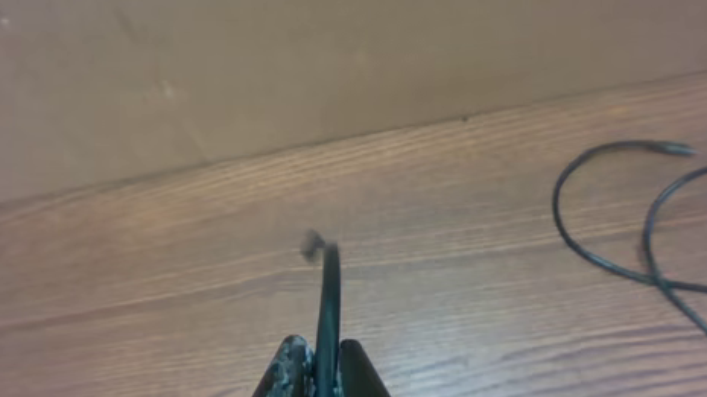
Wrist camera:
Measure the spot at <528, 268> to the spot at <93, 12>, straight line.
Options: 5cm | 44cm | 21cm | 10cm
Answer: 44cm
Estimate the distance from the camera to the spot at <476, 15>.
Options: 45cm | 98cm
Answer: 45cm
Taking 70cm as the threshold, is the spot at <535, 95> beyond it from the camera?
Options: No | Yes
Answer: No
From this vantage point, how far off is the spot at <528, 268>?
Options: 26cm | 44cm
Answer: 44cm
